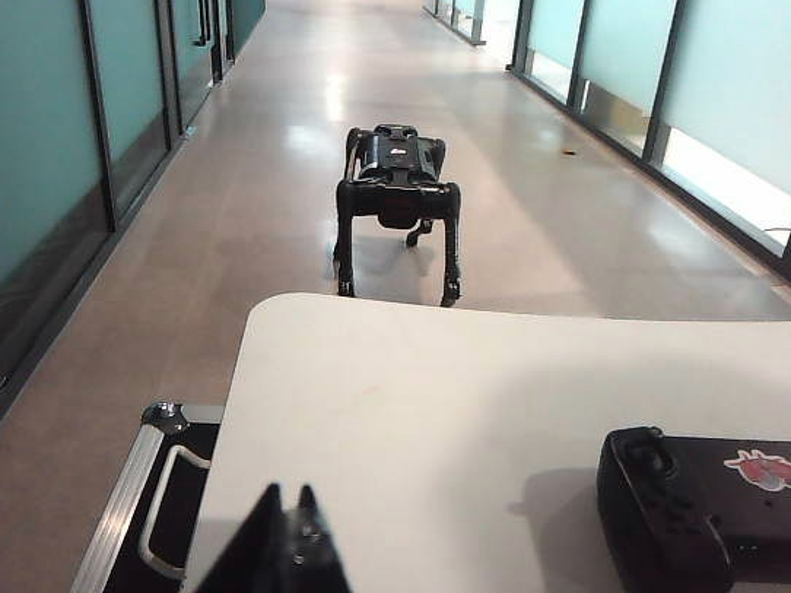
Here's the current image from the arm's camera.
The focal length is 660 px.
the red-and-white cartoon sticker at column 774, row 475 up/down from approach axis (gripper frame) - down by 23.2 cm
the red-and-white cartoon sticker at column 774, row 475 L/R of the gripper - right
